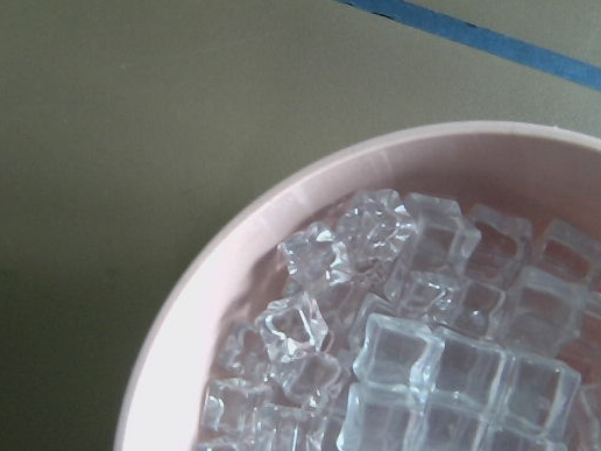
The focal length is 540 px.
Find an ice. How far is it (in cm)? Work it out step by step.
Pixel: (570, 254)
Endpoints: (560, 276), (584, 233)
Span in the image = sqrt((584 - 560)**2 + (276 - 233)**2) = 49 px
True span ~ 1.7 cm
Depth = focal length * true span / span in the image = 540 * 1.7 / 49 = 18.7 cm
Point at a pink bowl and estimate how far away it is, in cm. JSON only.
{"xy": [536, 173], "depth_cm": 16.7}
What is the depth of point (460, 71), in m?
0.244
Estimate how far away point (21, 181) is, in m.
0.244
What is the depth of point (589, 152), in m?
0.148
